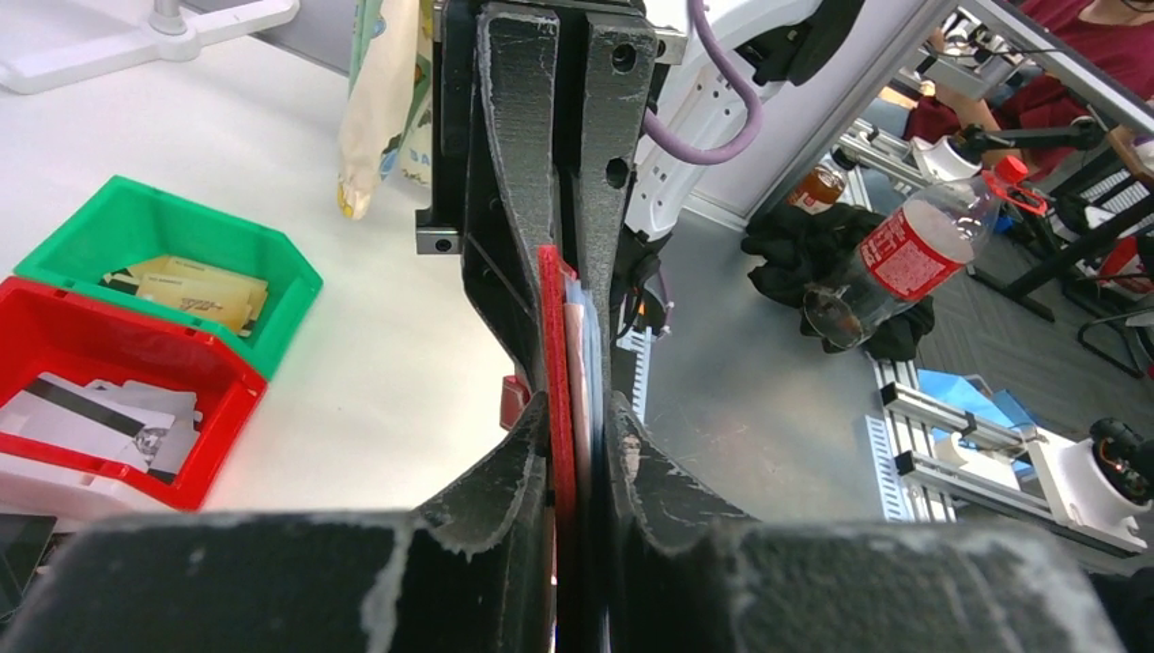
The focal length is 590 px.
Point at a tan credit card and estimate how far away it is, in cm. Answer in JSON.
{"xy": [210, 299], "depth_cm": 53.1}
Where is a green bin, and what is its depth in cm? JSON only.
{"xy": [134, 225], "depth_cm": 51.3}
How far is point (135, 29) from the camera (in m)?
0.698
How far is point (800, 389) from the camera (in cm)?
79.7
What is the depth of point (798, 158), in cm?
89.2
